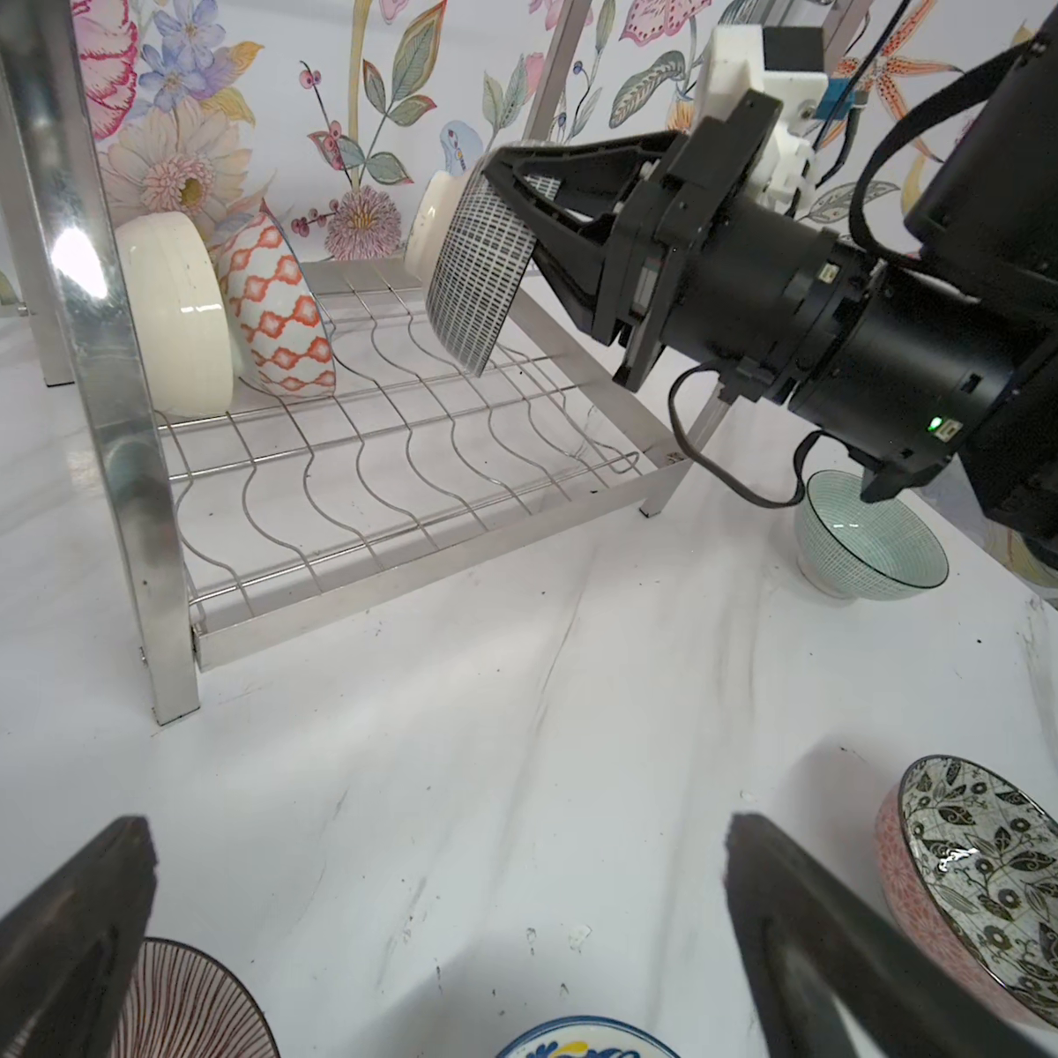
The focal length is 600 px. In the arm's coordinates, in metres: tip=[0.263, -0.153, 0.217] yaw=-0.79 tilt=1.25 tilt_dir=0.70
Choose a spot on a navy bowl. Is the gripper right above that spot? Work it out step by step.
Navy bowl: pixel (478, 264)
Going straight down, the gripper lands at: (320, 1026)
Gap right in the image ≈ 0.024 m
Gap up in the image ≈ 0.235 m
Image right, in the arm's axes = (cos(yaw), sin(yaw)) = (cos(-0.79), sin(-0.79)) = (0.704, -0.710)
Image up, in the arm's axes = (-sin(yaw), cos(yaw)) = (0.710, 0.704)
Move = gap right × image right + gap up × image up = 0.024 × (0.704, -0.710) + 0.235 × (0.710, 0.704) = (0.184, 0.148) m
Target = tip + move = (0.263, -0.153) + (0.184, 0.148) = (0.447, -0.005) m
Length of the move = √(0.184² + 0.148²) = 0.236 m
Lined up (within 0.02 m)? 0.236 ≥ 0.02, so no
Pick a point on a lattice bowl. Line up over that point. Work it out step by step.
Lattice bowl: pixel (279, 321)
Going straight down, the gripper lands at: (320, 1026)
Gap right in the image ≈ -0.072 m
Gap up in the image ≈ 0.298 m
Image right, in the arm's axes = (cos(yaw), sin(yaw)) = (cos(-0.79), sin(-0.79)) = (0.704, -0.710)
Image up, in the arm's axes = (-sin(yaw), cos(yaw)) = (0.710, 0.704)
Move = gap right × image right + gap up × image up = -0.072 × (0.704, -0.710) + 0.298 × (0.710, 0.704) = (0.161, 0.261) m
Target = tip + move = (0.263, -0.153) + (0.161, 0.261) = (0.424, 0.108) m
Length of the move = √(0.161² + 0.261²) = 0.307 m
Already lined up (within 0.02 m)? 0.307 ≥ 0.02, so no
